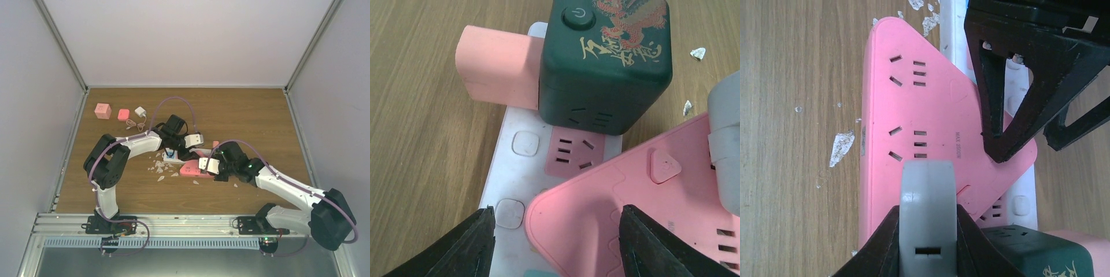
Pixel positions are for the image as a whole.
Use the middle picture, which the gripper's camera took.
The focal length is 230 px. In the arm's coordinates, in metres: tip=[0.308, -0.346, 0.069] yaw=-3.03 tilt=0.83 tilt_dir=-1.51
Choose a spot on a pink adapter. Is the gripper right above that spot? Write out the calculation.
Pink adapter: at (613, 219)
Where the gripper would land: (556, 221)
Offset right in the image ≈ 0.025 m
Offset up in the image ≈ 0.001 m
Image right, in the arm's axes = (cos(yaw), sin(yaw)) = (cos(-3.03), sin(-3.03)) = (-0.994, -0.111)
Image up, in the arm's axes = (-sin(yaw), cos(yaw)) = (0.111, -0.994)
Move = offset right × image right + offset up × image up = 0.025 × (-0.994, -0.111) + 0.001 × (0.111, -0.994) = (-0.025, -0.004) m
New position = tip + move = (0.308, -0.346) + (-0.025, -0.004) = (0.283, -0.350) m
Length of the move = √((-0.025)² + (-0.004)²) = 0.025 m
Lined up (within 0.02 m)? 0.025 ≥ 0.02, so no
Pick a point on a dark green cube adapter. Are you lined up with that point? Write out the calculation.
Dark green cube adapter: at (607, 63)
Where the gripper would land: (556, 221)
Offset right in the image ≈ 0.021 m
Offset up in the image ≈ 0.059 m
Image right, in the arm's axes = (cos(yaw), sin(yaw)) = (cos(-3.03), sin(-3.03)) = (-0.994, -0.111)
Image up, in the arm's axes = (-sin(yaw), cos(yaw)) = (0.111, -0.994)
Move = offset right × image right + offset up × image up = 0.021 × (-0.994, -0.111) + 0.059 × (0.111, -0.994) = (-0.014, -0.061) m
New position = tip + move = (0.308, -0.346) + (-0.014, -0.061) = (0.294, -0.407) m
Length of the move = √((-0.014)² + (-0.061)²) = 0.063 m
Lined up (within 0.02 m)? 0.063 ≥ 0.02, so no
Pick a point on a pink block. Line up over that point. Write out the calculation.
Pink block: at (497, 75)
Where the gripper would land: (556, 221)
Offset right in the image ≈ -0.029 m
Offset up in the image ≈ 0.069 m
Image right, in the arm's axes = (cos(yaw), sin(yaw)) = (cos(-3.03), sin(-3.03)) = (-0.994, -0.111)
Image up, in the arm's axes = (-sin(yaw), cos(yaw)) = (0.111, -0.994)
Move = offset right × image right + offset up × image up = -0.029 × (-0.994, -0.111) + 0.069 × (0.111, -0.994) = (0.036, -0.065) m
New position = tip + move = (0.308, -0.346) + (0.036, -0.065) = (0.344, -0.411) m
Length of the move = √(0.036² + (-0.065)²) = 0.074 m
Lined up already (within 0.02 m)? 0.074 ≥ 0.02, so no
